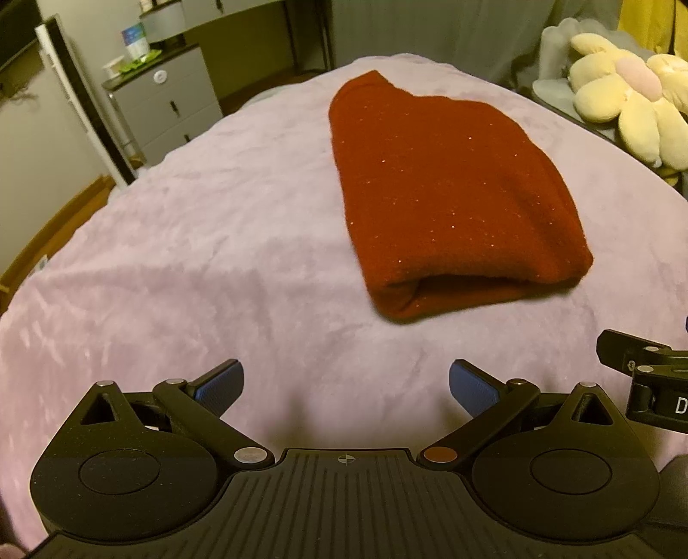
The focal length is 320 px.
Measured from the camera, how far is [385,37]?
3.766ft

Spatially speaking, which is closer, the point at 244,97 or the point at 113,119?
the point at 113,119

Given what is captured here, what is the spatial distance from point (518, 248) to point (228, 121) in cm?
47.4

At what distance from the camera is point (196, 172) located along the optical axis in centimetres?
38.5

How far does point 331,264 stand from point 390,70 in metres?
0.494

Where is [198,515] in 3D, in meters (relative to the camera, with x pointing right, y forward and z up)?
(-0.026, 0.042, -0.040)

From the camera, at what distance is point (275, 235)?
305 mm

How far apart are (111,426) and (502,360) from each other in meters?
0.263

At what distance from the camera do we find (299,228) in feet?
1.009

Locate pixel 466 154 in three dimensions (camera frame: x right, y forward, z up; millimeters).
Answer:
(112, 268, 124)

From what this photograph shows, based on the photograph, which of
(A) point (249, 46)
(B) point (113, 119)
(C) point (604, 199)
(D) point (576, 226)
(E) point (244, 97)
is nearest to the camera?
(D) point (576, 226)

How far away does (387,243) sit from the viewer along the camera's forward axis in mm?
239

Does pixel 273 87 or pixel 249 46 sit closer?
pixel 249 46

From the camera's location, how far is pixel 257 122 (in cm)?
44.3

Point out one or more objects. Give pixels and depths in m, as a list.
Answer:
- dark red knitted garment (451, 198): 0.245 m
- lilac blanket (215, 258): 0.296 m
- grey drawer cabinet (168, 107): 1.012 m

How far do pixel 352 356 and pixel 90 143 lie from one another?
164.7cm

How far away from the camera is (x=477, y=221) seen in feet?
0.763

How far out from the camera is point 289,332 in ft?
0.833
